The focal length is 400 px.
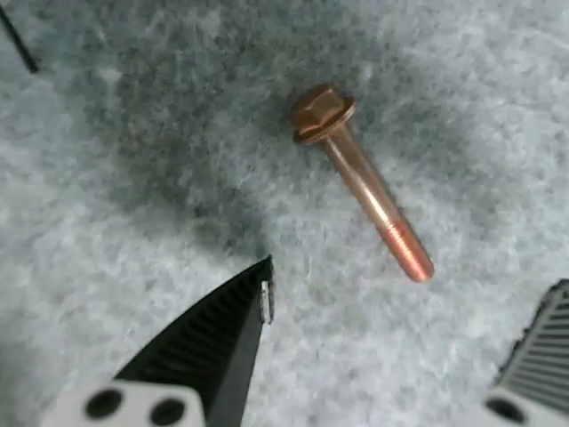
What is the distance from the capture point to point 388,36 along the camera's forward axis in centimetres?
13.0

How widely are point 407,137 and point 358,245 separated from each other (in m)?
0.04

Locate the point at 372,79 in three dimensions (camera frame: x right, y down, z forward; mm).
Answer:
(29, -45, 133)

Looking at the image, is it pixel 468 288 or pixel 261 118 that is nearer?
pixel 261 118

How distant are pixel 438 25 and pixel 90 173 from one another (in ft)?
0.40

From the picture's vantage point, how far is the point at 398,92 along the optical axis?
5.33 inches

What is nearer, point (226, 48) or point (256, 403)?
point (226, 48)

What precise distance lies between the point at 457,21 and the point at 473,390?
14.5cm

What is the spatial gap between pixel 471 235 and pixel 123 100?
0.13 metres

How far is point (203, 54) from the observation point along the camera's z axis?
122 millimetres

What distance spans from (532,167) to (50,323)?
177 millimetres

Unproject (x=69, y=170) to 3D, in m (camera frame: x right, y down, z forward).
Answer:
(-0.065, -0.014, 0.122)

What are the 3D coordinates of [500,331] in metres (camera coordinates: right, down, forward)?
(0.089, 0.048, 0.166)

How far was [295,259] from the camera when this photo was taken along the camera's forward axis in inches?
5.63

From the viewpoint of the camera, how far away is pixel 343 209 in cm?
14.2

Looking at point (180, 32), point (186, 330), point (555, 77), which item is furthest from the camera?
point (555, 77)

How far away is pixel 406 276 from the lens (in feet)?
0.50

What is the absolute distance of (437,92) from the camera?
138 mm

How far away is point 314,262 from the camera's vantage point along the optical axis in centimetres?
14.4

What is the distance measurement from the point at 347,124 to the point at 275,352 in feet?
0.28

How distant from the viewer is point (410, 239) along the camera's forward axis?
146mm

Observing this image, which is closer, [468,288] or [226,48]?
[226,48]

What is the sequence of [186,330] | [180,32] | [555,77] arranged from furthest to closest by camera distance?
[555,77]
[180,32]
[186,330]
